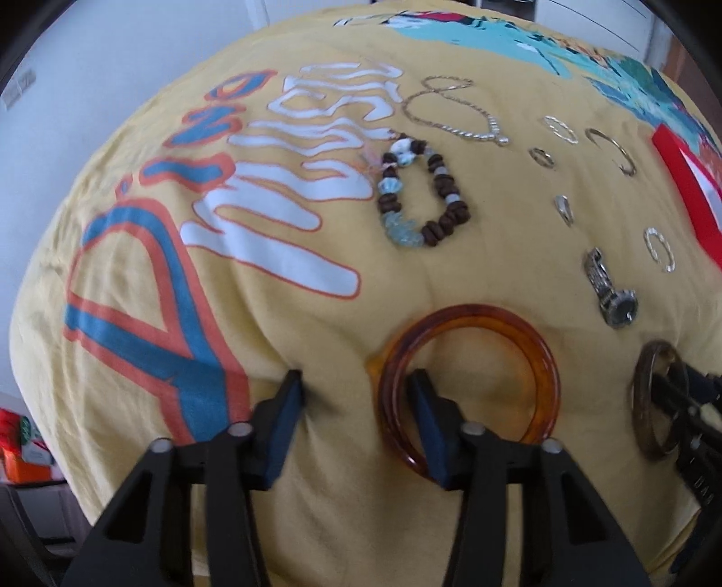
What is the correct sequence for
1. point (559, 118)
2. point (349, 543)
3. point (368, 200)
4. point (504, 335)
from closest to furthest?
1. point (349, 543)
2. point (504, 335)
3. point (368, 200)
4. point (559, 118)

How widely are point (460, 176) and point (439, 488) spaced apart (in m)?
0.155

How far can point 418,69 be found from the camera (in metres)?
0.211

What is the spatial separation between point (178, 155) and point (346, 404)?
233 millimetres

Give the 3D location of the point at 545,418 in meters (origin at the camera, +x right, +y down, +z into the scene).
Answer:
(0.076, 0.046, 0.086)

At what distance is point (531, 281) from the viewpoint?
0.364ft

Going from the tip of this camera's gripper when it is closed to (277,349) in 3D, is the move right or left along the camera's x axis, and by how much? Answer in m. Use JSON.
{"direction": "left", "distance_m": 0.031}

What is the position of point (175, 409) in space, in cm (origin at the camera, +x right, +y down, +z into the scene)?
(-8.2, 4.7, 9.8)

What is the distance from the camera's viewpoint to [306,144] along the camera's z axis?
15.5cm

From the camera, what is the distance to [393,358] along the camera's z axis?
0.099 m

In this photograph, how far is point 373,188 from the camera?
0.443 feet

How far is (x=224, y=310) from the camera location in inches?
4.36

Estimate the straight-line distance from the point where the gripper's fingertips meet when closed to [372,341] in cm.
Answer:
3.3

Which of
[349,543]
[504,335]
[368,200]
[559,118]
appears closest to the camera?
[349,543]

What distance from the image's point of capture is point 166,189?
0.150 metres

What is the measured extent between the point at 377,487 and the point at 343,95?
0.265m

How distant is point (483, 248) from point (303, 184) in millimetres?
98

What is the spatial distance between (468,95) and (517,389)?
246 mm

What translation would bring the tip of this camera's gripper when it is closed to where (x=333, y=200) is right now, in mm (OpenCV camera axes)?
(-12, -87, 1)

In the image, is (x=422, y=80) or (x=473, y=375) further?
(x=422, y=80)

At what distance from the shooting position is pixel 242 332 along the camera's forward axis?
10.7cm

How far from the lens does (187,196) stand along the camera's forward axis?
0.142 m

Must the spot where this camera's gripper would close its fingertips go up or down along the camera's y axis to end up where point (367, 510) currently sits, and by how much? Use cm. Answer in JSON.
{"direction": "down", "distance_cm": 4.0}

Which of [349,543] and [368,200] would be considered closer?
[349,543]

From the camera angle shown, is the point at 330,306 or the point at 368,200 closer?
the point at 330,306

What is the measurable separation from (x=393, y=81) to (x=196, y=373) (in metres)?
0.278

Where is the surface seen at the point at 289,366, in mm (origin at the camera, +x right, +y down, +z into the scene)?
(-26, 24, 101)
